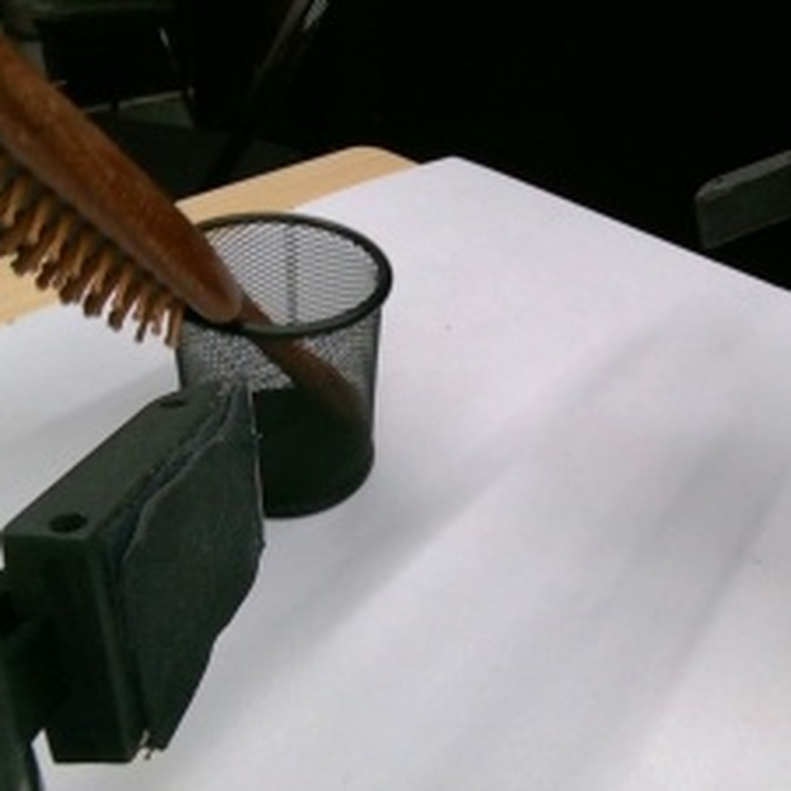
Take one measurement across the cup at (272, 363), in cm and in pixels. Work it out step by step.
Actual size ≈ 7.4 cm
Edges: (176, 354), (374, 374)
Size in pixels = √((374 - 176)² + (374 - 354)²) = 199 px
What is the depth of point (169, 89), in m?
2.20
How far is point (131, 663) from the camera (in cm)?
7.2
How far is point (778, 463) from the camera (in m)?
0.41
